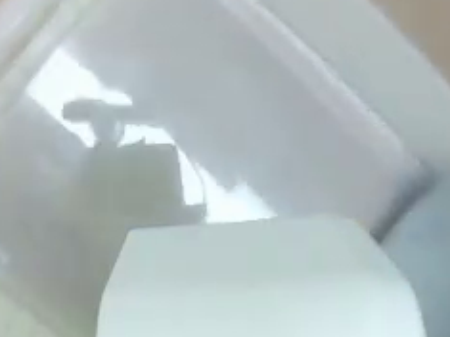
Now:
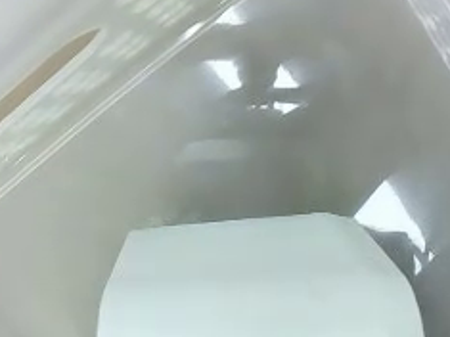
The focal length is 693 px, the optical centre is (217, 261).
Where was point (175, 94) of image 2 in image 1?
[89, 52]
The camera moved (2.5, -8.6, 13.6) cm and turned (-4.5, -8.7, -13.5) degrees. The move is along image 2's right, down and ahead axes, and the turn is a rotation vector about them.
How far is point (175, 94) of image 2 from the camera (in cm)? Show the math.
In image 1: (89, 52)
Lens distortion: too large to triangulate
Depth by eye ≈ 17.2 cm
